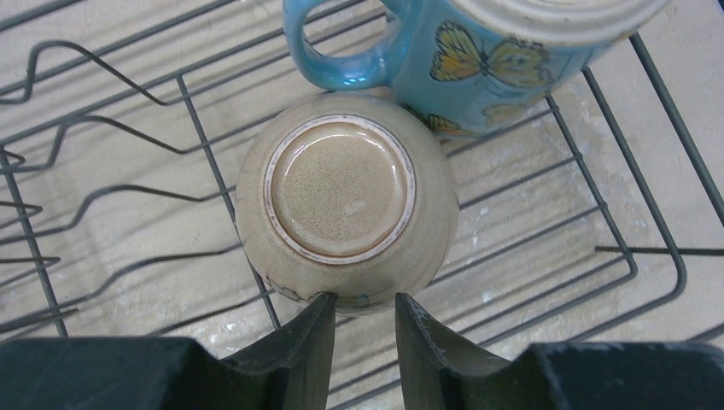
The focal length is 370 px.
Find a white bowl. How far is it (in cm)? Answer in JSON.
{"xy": [347, 196], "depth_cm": 14.2}
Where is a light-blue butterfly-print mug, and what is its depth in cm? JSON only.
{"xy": [471, 57], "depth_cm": 11.9}
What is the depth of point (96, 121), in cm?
23.2
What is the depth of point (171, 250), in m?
0.224
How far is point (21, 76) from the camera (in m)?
0.237
